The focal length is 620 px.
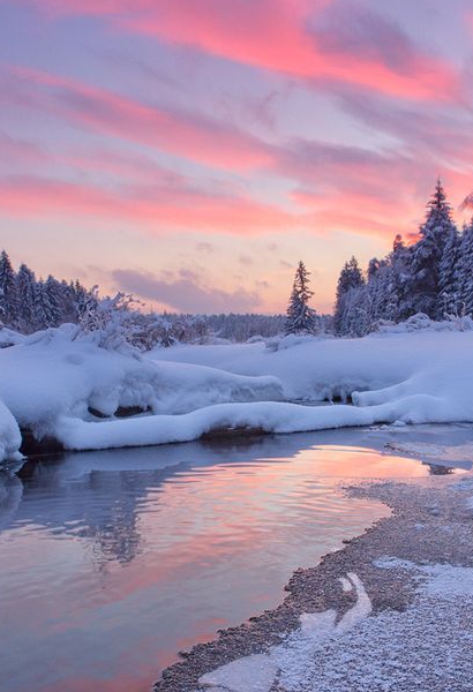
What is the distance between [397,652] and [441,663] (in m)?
0.31

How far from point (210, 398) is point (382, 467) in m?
9.62

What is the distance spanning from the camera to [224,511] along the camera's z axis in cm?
892

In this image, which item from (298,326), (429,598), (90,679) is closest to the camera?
(90,679)

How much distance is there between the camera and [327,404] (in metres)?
26.0

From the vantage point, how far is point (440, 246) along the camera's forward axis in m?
44.3

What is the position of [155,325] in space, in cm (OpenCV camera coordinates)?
(-529, -130, 4036)

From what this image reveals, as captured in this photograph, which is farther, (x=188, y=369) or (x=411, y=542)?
(x=188, y=369)

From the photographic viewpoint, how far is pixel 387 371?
25.8 metres

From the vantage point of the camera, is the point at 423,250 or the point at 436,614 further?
the point at 423,250

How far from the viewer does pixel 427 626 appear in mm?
4722

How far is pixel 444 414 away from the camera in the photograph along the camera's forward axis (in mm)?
20736

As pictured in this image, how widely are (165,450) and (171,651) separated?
36.4ft

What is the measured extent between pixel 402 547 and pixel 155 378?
46.3 feet

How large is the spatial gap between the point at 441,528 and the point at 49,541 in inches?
189

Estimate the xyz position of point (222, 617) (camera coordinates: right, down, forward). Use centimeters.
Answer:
(-12, 229, 522)

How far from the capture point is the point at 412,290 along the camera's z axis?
147ft

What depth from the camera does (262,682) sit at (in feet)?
13.1

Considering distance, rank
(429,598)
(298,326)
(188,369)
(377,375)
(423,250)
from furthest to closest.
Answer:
(298,326) > (423,250) > (377,375) > (188,369) > (429,598)

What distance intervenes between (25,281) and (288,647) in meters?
79.1

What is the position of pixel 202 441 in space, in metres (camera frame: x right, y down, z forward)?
(-0.96, 2.70, 17.53)

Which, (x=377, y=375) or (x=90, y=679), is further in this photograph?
(x=377, y=375)

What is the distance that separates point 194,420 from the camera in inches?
683
